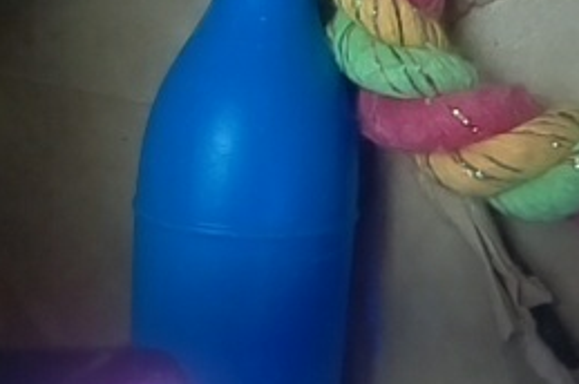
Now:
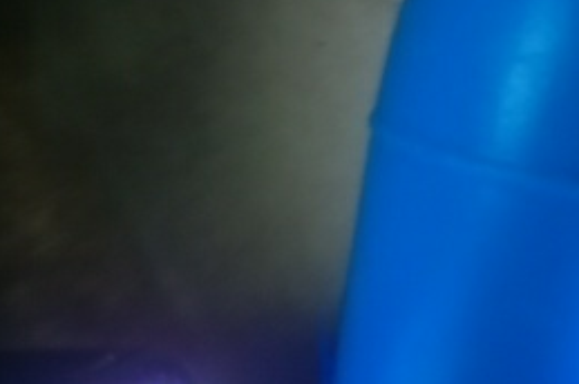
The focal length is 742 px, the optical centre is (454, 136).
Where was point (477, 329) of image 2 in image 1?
[191, 316]
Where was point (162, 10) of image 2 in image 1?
[9, 123]
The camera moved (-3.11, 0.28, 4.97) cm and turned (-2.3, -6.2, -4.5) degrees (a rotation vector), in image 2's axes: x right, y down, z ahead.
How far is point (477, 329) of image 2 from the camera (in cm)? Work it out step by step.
In image 1: (191, 316)
Lens distortion: small
With the camera's turn undone = (191, 316) rotated by (2.3, 6.2, 4.5) degrees = (269, 262)
Disparity in x = 269 - 477 = -208 px
Pixels from centre = 269 - 454 = -185 px
Depth = (focal length * move right - pixels from centre * move ahead) / disparity = (742 * (-3.11) - (-185) * 4.97) / (-208) = (-2307.62 - (-919.45)) / (-208) = -1388.17 / (-208) = 6.7 cm
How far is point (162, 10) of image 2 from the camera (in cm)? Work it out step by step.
In image 1: (9, 123)
Lens distortion: too large to triangulate
Depth ≈ 10.3 cm
